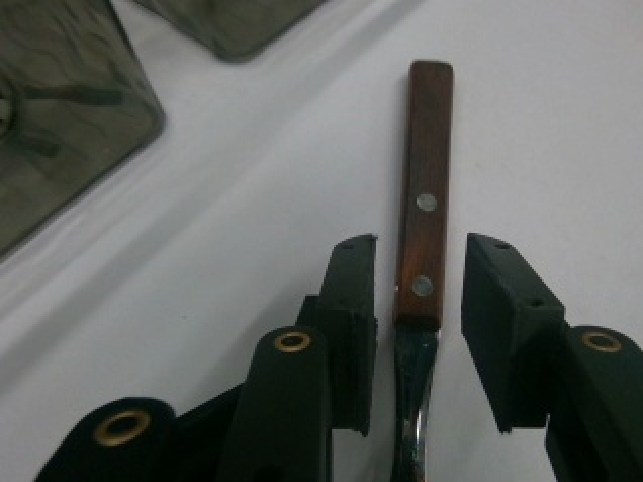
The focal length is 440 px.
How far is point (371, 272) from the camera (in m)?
0.089
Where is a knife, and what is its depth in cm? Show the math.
Pixel: (417, 318)
Endpoints: (396, 272), (443, 274)
Apparent size = sqrt((443 - 396)**2 + (274 - 272)**2) = 47 px
Physical size ~ 1.3 cm
Distance from the camera = focal length * physical size / apparent size = 440 * 1.3 / 47 = 12.2 cm
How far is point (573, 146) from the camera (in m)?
0.158
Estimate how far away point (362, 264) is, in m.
0.089
